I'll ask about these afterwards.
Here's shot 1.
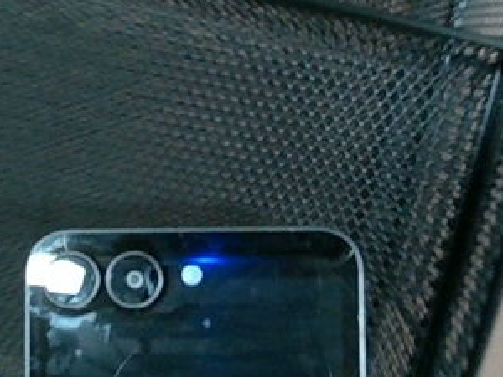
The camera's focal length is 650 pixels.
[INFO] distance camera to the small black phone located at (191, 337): 0.139 m
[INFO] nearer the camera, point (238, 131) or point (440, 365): Point (440, 365)
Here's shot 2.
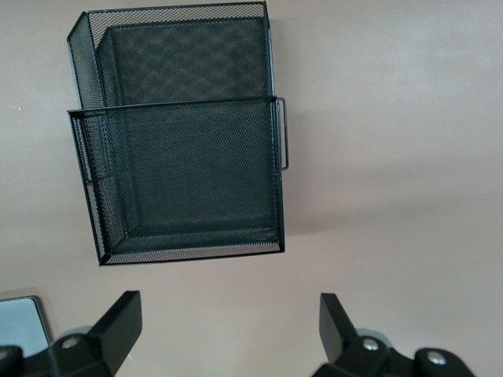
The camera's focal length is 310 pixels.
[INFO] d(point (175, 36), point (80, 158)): 0.243 m
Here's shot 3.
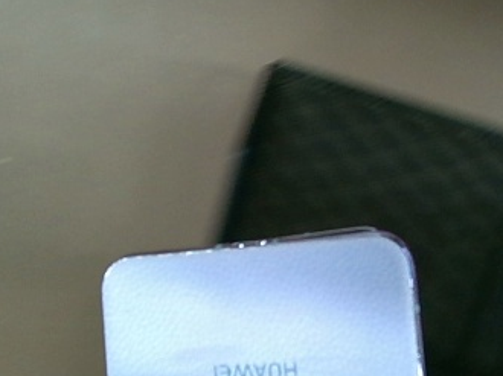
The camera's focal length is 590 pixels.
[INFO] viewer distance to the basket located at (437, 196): 0.413 m
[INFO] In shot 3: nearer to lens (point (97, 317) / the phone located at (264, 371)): The phone located at (264, 371)
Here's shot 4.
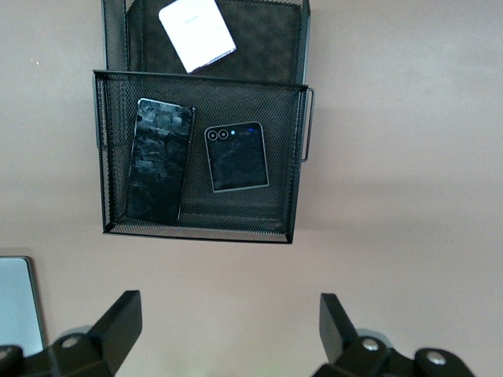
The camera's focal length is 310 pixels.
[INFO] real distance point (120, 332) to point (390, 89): 0.521 m
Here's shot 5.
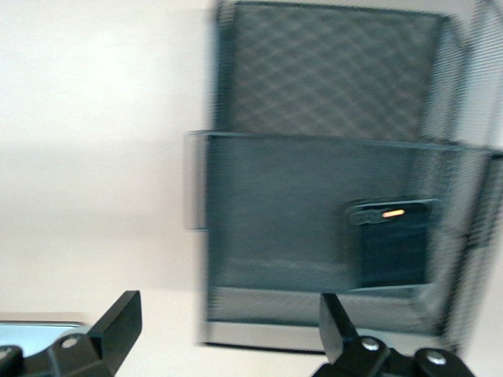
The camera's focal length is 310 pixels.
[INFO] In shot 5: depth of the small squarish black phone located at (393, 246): 0.265 m
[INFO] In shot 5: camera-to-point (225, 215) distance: 0.401 m
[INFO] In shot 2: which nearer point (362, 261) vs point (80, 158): Point (80, 158)
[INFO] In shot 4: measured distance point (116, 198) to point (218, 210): 0.175 m
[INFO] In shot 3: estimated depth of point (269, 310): 0.148 m
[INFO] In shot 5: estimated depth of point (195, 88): 0.369 m
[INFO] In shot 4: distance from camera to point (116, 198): 0.407 m
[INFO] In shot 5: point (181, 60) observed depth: 0.360 m
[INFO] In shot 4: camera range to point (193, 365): 0.624 m
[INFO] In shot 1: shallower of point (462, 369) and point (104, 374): Point (104, 374)
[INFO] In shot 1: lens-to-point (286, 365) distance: 0.140 m
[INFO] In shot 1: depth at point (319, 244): 0.142 m
